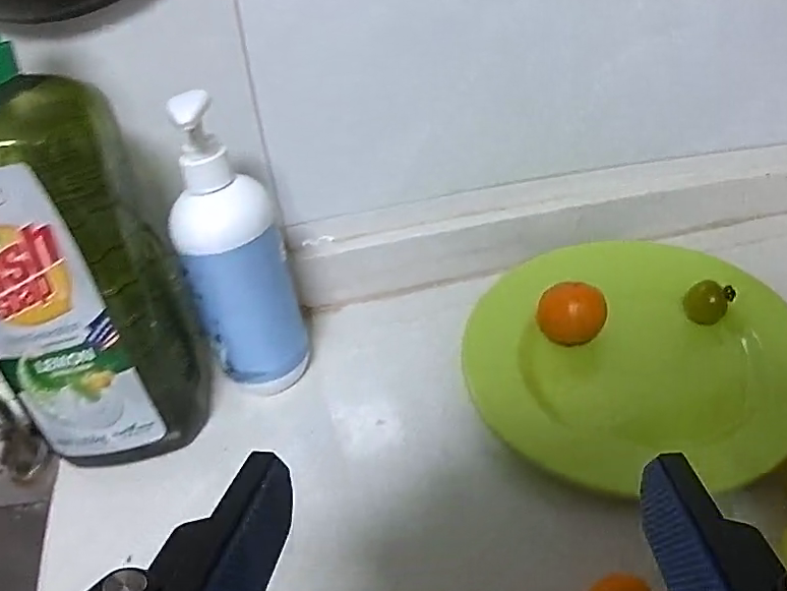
A gripper closing on the small orange at [571, 310] needs an opening of about 0.044m.
From the small orange at [571, 310] to the green plate at [729, 393] it is 0.109m.
